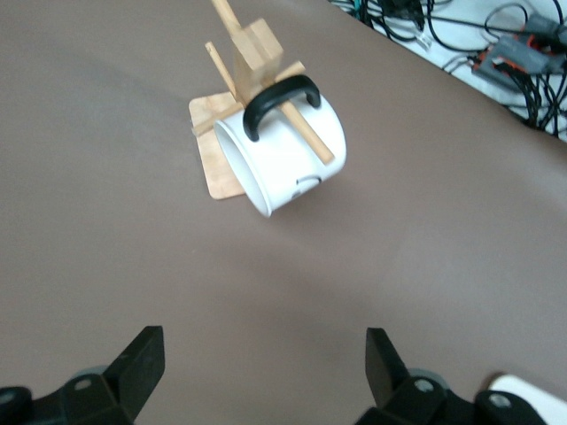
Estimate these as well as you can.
> What side-to-side motion aligns the claw with the cup near (284, 151)?
0.9 cm to the right.
> In gripper-forward terms, how far away is the cup near (284, 151) from the tips?
11.7 cm.
> In the wrist-mounted camera's picture, how far above or below the tool's aim does the cup near (284, 151) appear?
10.3 cm up.
